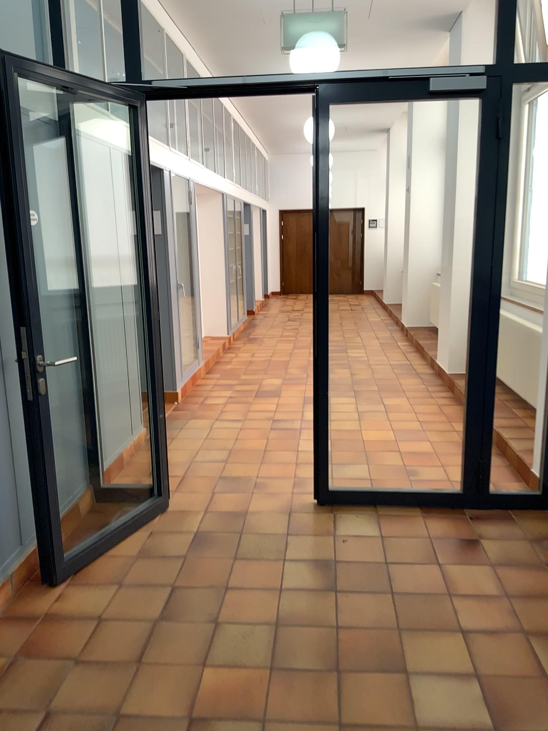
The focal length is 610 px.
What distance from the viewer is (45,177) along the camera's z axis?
3.30m

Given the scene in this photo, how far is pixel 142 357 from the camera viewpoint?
339cm

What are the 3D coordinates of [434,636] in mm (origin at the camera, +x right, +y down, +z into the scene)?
(639, 1108, 2428)

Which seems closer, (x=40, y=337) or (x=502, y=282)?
(x=40, y=337)

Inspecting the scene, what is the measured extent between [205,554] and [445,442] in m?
2.26

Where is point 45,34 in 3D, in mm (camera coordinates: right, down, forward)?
(-1174, -1670, 3164)

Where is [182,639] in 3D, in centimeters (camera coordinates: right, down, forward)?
(-36, 112, 244)

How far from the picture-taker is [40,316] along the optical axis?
124 inches

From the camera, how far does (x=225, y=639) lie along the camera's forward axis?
2.43 metres

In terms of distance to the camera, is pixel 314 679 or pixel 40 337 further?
pixel 40 337

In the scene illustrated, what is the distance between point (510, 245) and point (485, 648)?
1953mm

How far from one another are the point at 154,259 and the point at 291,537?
1.67 meters

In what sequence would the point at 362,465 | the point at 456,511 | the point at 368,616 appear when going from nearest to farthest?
the point at 368,616
the point at 456,511
the point at 362,465

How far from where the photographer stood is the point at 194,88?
10.4 feet

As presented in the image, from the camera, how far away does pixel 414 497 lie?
11.5 ft

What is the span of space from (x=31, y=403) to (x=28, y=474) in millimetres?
340

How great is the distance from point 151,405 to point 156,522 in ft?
2.14

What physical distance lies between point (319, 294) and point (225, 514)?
1.36 m

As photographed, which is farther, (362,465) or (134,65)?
(362,465)

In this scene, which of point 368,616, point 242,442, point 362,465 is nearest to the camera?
point 368,616

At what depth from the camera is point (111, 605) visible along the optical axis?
2682mm

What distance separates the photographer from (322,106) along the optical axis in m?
3.12

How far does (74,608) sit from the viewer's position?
2.66m
